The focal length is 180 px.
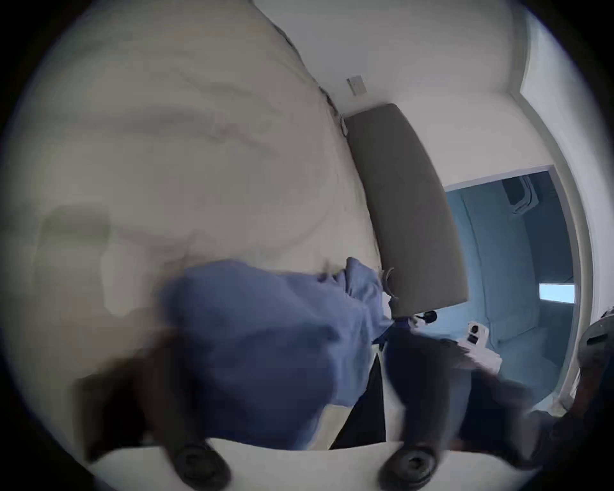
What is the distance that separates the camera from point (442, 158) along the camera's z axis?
82.3cm

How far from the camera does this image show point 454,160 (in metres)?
0.816
